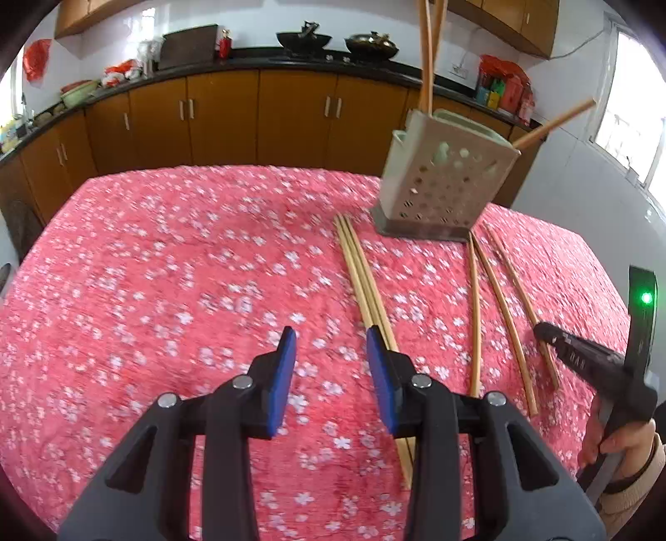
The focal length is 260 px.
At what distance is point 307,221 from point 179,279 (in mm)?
148

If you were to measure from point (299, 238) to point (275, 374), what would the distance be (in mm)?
190

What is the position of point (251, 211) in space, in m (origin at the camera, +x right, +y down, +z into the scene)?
(-0.091, -0.069, 0.275)

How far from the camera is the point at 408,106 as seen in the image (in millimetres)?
1113

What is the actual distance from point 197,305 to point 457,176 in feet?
0.882

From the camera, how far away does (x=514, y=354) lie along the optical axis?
196mm

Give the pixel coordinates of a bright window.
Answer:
(637, 121)

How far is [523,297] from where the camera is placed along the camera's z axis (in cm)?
25.0

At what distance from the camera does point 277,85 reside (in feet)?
3.186

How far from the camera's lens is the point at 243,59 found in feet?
3.222

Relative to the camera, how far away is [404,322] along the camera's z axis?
206mm

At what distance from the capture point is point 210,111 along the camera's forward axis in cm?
100.3

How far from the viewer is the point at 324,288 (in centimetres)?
21.9

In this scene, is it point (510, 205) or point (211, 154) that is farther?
point (510, 205)

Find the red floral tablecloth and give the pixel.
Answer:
(167, 271)

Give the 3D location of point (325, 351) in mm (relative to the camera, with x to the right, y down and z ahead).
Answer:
(-5, 58, 180)

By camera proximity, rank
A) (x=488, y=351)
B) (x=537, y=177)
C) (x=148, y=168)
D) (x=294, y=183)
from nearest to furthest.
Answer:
(x=488, y=351), (x=294, y=183), (x=148, y=168), (x=537, y=177)

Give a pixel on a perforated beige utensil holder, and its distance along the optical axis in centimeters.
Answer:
[446, 183], 23.2 centimeters

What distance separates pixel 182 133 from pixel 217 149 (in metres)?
0.229

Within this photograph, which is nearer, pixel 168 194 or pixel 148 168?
pixel 168 194
